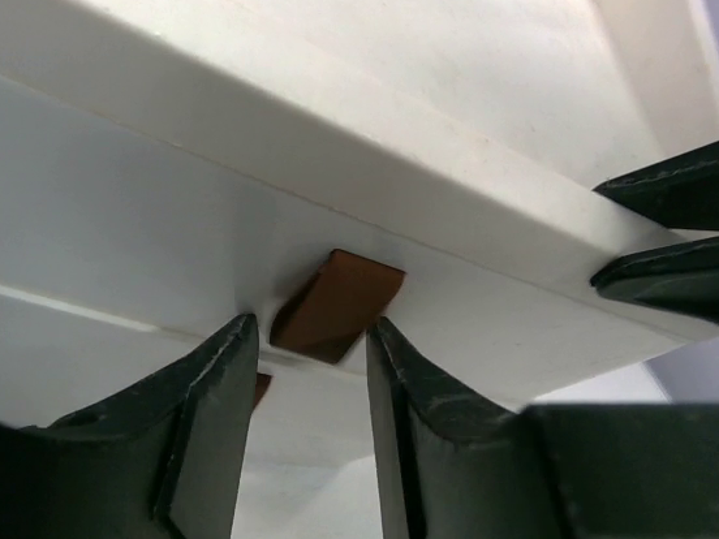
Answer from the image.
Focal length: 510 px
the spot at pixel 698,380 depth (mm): 623
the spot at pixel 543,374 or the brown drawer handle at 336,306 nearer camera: brown drawer handle at 336,306
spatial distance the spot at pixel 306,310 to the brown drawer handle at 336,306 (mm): 8
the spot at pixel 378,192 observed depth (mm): 100
